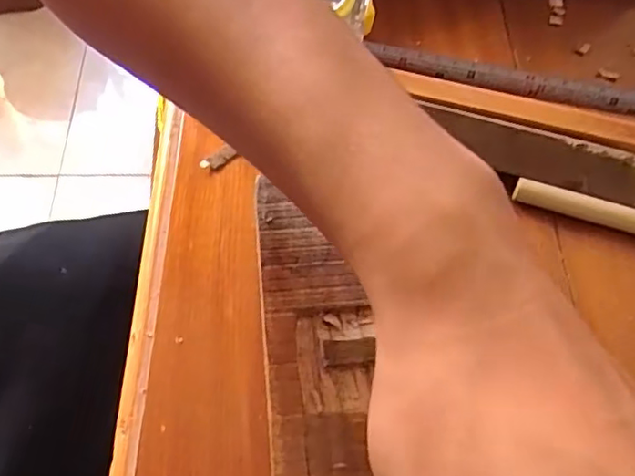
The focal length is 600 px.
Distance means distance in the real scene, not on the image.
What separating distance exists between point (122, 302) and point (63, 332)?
4.2 centimetres

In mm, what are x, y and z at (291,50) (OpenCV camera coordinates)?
(-8, -54, 172)

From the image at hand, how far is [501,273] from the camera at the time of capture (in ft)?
0.503

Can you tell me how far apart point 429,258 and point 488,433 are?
1.68 inches

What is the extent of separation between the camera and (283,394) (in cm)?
22.6

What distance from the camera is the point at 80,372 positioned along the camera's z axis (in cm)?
37.6

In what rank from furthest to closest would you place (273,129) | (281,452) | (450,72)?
1. (450,72)
2. (281,452)
3. (273,129)

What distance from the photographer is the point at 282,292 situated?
9.73 inches

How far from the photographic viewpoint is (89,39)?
248mm

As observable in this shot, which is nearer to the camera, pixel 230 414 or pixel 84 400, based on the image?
pixel 230 414

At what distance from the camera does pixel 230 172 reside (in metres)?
0.323

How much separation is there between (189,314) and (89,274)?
0.155 metres

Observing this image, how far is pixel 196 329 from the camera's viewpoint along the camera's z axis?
0.907 feet

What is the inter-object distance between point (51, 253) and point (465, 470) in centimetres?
35.4

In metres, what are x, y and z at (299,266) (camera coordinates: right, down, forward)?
(-0.008, 0.012, 0.253)

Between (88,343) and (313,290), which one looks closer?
(313,290)

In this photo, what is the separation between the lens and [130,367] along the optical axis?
27.1 centimetres

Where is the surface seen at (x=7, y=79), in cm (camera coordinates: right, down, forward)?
(-80.0, -40.8, 148.9)

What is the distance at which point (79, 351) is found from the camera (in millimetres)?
378

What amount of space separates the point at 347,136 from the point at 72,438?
0.303 meters

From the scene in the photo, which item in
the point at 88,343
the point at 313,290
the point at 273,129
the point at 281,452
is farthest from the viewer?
the point at 88,343

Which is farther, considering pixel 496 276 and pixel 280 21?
pixel 280 21

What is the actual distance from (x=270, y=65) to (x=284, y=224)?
101 mm
